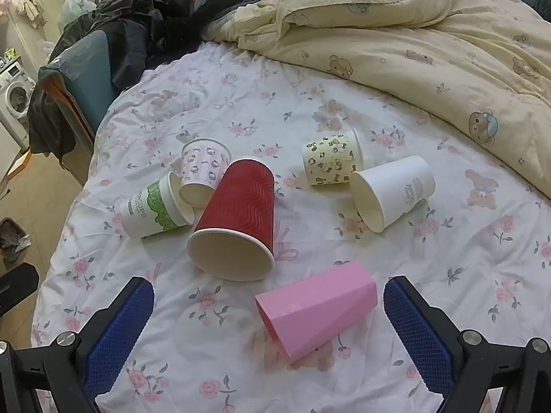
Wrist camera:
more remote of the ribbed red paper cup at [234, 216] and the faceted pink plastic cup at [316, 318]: ribbed red paper cup
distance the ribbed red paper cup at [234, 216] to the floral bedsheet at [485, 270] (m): 0.269
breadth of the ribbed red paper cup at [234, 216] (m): 0.073
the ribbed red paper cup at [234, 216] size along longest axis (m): 0.132
